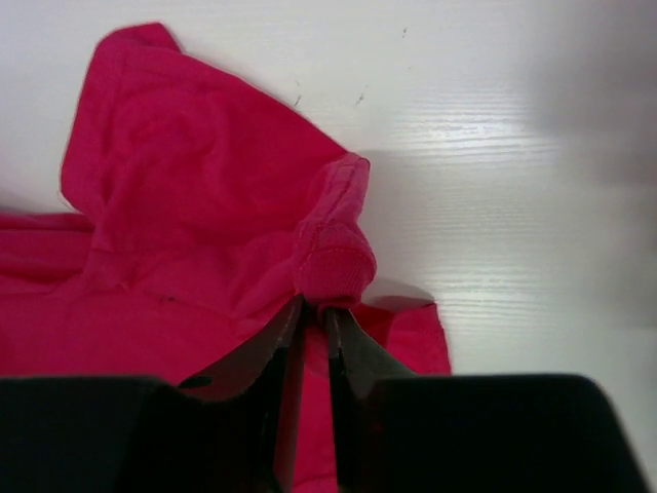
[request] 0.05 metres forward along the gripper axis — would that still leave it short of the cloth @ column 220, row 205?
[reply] Yes.
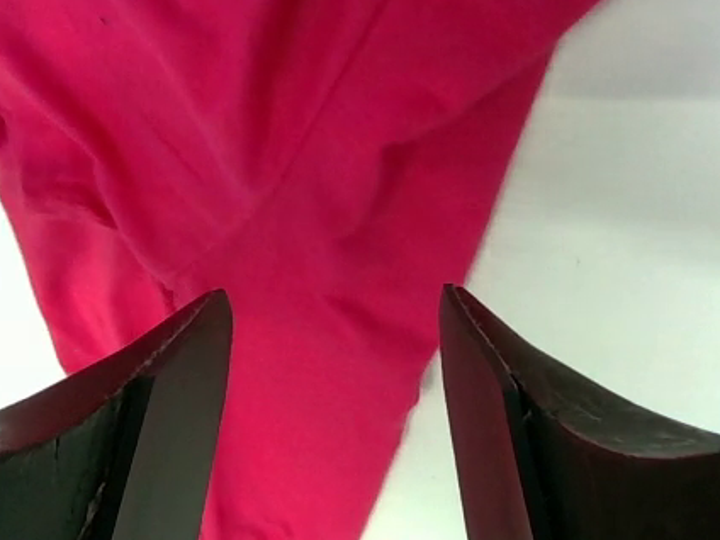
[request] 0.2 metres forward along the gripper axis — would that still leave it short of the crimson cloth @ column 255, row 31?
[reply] No.
